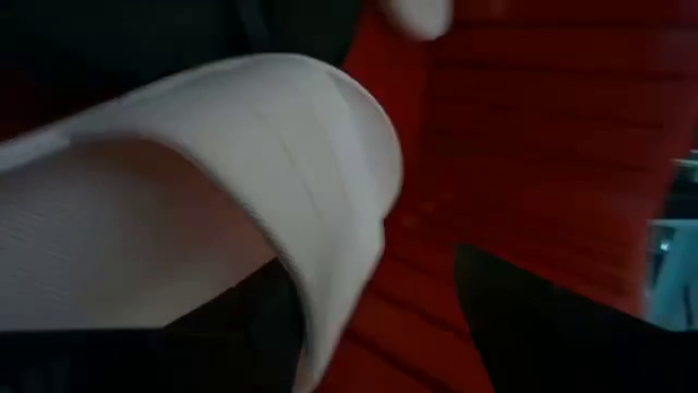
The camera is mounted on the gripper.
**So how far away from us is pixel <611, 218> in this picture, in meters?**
About 0.254 m.

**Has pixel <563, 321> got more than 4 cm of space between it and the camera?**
Yes.

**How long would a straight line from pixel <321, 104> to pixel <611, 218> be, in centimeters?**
About 25.2 cm.

